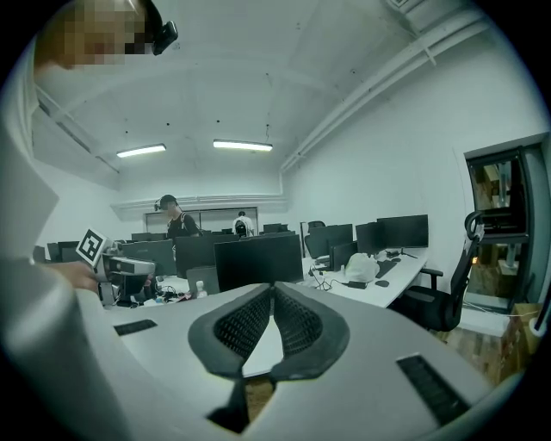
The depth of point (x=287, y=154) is 12.1 ft.
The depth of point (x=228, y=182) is 11.6 ft.
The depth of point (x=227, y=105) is 6.1 ft.
